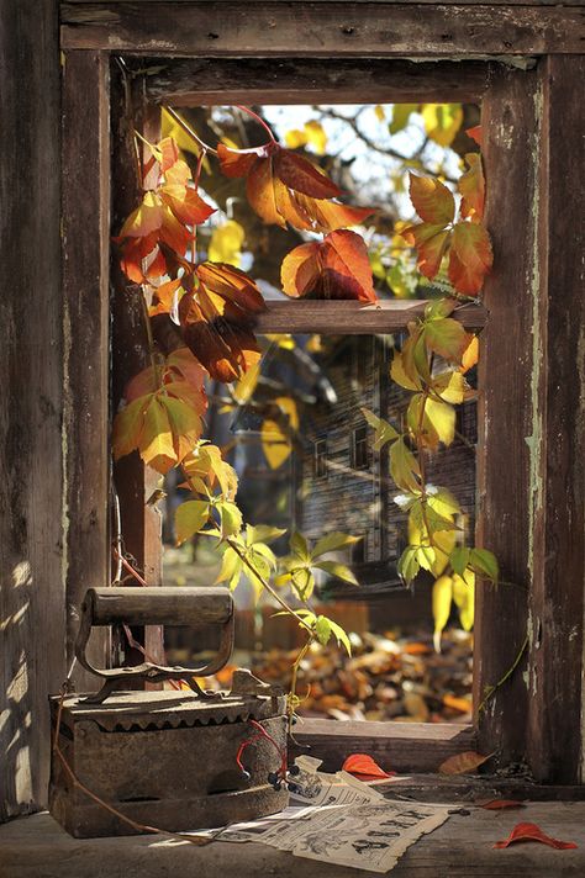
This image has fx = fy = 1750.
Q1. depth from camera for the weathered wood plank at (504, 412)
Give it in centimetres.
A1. It's about 165.4 cm away.

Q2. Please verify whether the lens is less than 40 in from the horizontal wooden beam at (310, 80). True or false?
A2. False

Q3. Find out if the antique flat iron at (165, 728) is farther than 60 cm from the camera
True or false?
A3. True

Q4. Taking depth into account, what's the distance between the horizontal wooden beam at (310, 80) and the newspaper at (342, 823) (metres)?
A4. That's roughly 0.690 m.

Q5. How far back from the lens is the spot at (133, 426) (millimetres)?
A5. 1611 mm or so.

